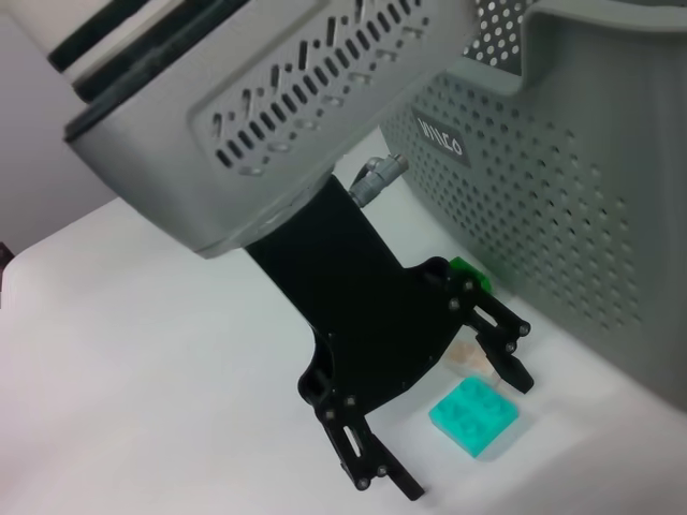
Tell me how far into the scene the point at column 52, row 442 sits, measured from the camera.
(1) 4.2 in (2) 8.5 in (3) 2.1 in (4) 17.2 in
4
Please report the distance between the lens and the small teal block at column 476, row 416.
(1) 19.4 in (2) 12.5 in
2
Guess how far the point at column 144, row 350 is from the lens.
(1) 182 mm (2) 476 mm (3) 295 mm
2
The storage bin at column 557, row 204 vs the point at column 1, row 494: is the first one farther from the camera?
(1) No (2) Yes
1
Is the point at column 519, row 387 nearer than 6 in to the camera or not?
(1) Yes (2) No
2
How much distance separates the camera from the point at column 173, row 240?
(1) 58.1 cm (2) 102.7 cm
1
